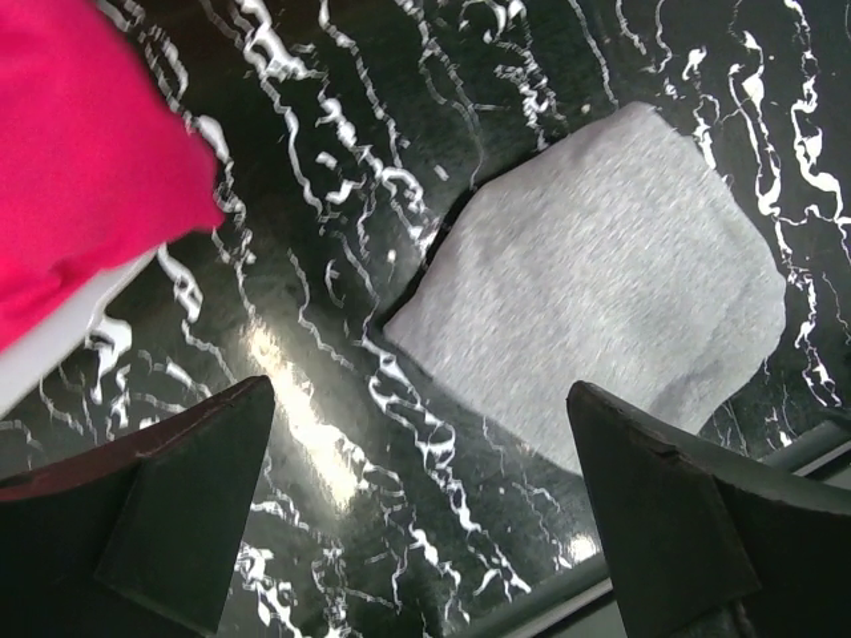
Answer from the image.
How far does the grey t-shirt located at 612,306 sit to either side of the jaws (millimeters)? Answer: 106 right
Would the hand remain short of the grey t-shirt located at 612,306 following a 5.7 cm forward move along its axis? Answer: Yep
